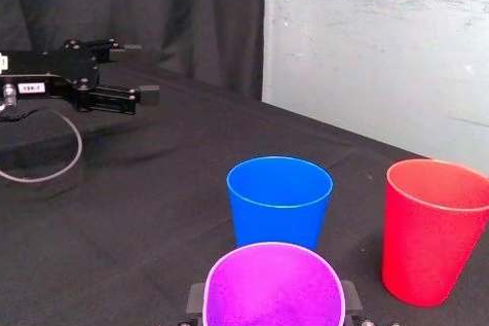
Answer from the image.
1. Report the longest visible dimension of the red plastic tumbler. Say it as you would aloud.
Ninety-five millimetres.
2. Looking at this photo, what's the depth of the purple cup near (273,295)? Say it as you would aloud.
One hundred eighty-eight millimetres.
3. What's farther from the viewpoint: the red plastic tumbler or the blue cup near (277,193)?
The blue cup.
